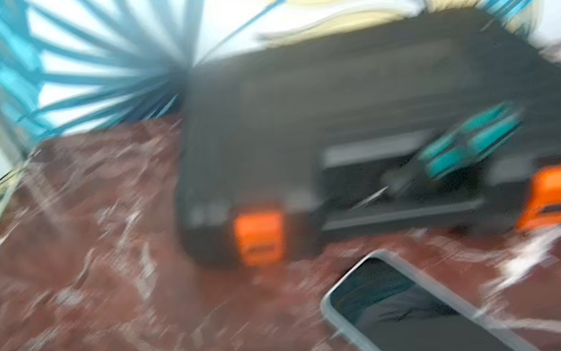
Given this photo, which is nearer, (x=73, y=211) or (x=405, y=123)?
(x=405, y=123)

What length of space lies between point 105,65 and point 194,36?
0.437 ft

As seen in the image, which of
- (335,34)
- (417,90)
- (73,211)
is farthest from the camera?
(335,34)

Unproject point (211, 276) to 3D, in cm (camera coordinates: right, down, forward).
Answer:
(-6.7, 9.1, 34.0)

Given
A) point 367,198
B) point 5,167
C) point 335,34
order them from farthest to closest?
point 5,167 > point 335,34 > point 367,198

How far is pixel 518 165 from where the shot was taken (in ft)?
1.026

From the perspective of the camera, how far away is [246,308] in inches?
12.51

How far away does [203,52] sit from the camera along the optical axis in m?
0.520

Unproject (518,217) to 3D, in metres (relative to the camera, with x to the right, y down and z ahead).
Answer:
(0.182, 0.034, 0.339)

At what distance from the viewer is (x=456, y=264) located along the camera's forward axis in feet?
1.123

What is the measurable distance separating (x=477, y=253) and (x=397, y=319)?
3.80 inches

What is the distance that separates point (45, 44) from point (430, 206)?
503 millimetres

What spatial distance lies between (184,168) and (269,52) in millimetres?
207

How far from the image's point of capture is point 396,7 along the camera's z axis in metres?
0.537

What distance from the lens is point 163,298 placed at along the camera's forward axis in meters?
0.326

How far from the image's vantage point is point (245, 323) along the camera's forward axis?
0.307 metres

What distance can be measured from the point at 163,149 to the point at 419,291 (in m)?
0.338

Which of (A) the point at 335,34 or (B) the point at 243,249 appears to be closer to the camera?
(B) the point at 243,249

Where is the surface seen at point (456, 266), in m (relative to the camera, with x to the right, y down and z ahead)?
(0.141, 0.073, 0.340)

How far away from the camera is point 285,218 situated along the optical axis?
304 mm

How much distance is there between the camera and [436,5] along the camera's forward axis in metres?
0.545

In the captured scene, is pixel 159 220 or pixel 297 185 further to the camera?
pixel 159 220

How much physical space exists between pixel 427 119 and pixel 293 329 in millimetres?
202
